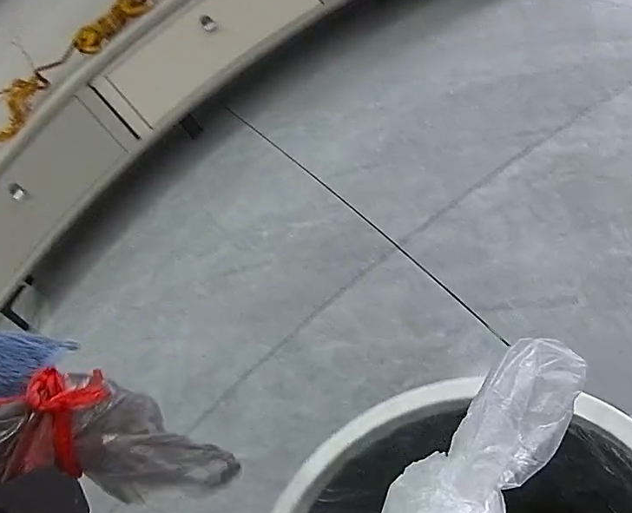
Estimate depth: the spot at pixel <268, 134>. Report lengths in m. Just the number.
1.29
Estimate depth: the spot at pixel <630, 476>. Report lengths in m. Just the number.
0.21
Estimate depth: the spot at pixel <39, 244>. Report lengths in m. Just the number.
1.37
Estimate depth: the spot at pixel <631, 381>. Report lengths in m. Just the number.
0.47
Estimate depth: the spot at pixel <16, 200>. Report lengths in m. Just the number.
1.29
Estimate depth: the spot at pixel <31, 305>. Report lengths in m. Just the number.
1.54
Estimate depth: the spot at pixel <118, 240>. Report lengths in m. Just the number.
1.40
Find the distance between the spot at pixel <630, 476> and the spot at pixel <268, 134>. Report lengths in m. Just the number.
1.19
